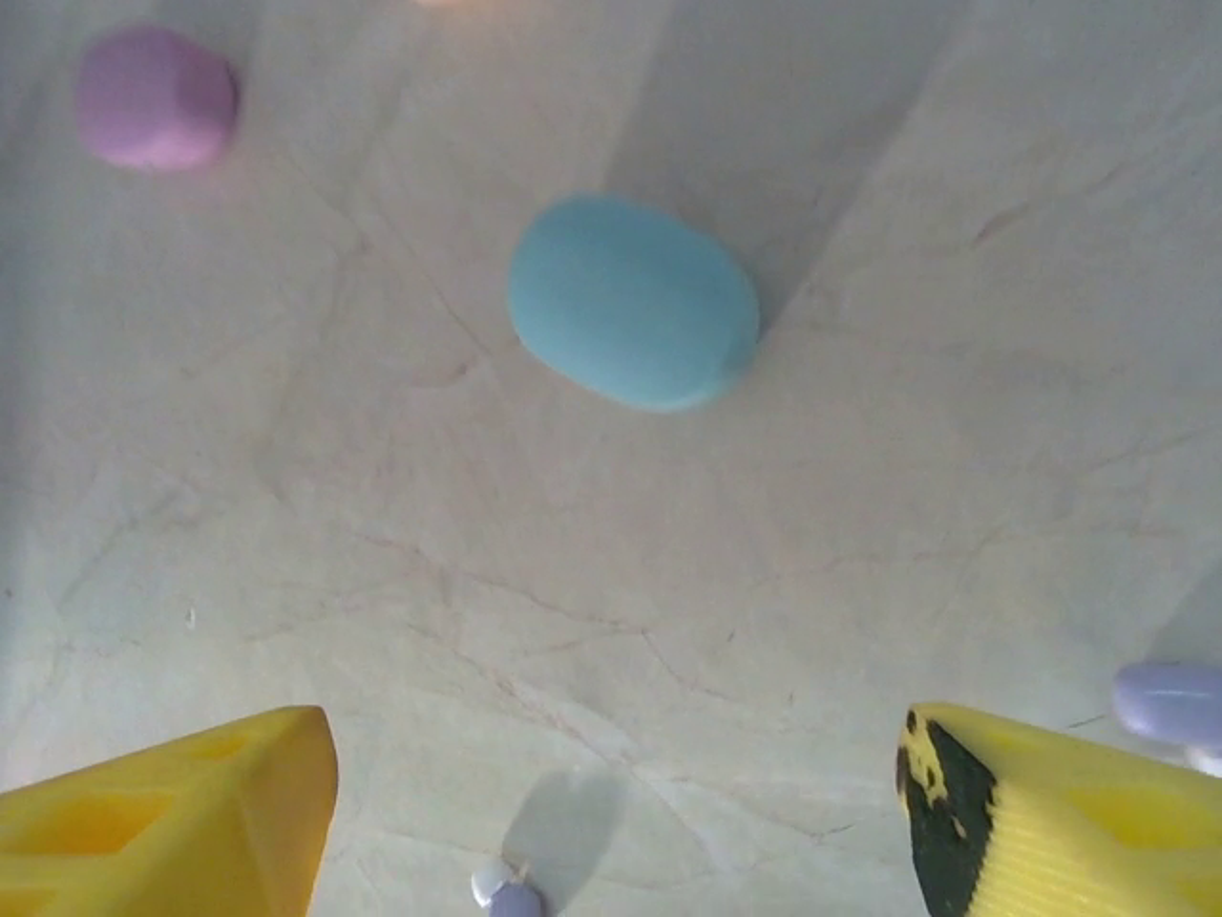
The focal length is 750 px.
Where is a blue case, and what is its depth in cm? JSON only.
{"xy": [631, 298], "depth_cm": 16.1}
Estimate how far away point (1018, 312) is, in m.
0.150
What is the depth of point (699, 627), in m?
0.186
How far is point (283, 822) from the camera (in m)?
0.081
